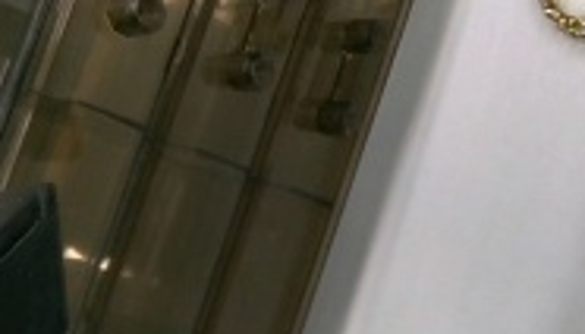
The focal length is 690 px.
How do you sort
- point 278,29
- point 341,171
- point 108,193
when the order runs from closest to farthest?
point 108,193 → point 278,29 → point 341,171

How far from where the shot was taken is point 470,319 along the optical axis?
0.558 ft

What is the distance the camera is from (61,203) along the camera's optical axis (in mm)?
157

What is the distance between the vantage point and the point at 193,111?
6.86 inches

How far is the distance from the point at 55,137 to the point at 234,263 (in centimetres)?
6.1

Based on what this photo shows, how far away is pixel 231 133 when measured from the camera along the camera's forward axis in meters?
0.182

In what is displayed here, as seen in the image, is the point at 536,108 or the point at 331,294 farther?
the point at 331,294

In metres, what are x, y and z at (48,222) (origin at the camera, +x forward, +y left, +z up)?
(0.089, 0.032, -0.007)

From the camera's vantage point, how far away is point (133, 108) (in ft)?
0.539

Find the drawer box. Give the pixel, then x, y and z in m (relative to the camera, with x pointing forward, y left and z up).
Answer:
(231, 115), at (0.182, 0.016, 0.014)

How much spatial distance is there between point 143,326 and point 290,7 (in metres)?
0.094

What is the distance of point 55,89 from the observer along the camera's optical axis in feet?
0.501

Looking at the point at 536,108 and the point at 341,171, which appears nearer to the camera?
the point at 536,108

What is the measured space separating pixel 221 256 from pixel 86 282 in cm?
3.9

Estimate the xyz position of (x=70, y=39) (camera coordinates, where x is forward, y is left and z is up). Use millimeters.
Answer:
(154, 50, 29)

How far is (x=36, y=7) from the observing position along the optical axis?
150 mm

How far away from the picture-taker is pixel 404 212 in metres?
0.196

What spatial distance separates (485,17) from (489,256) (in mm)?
69
